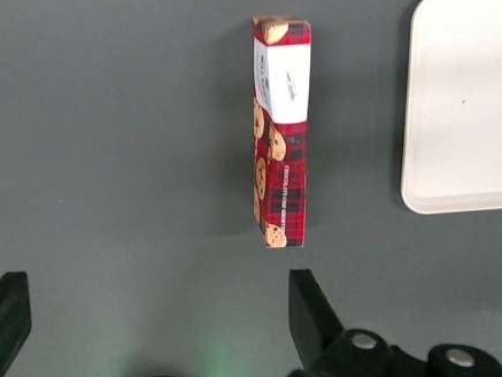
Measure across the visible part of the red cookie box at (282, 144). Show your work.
Real span ≈ 23.5 cm
Edges: (282, 16), (282, 246)
Span in pixels = 246 - 16 = 230 px
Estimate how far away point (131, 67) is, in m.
0.500
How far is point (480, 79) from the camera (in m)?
0.503
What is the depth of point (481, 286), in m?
0.584
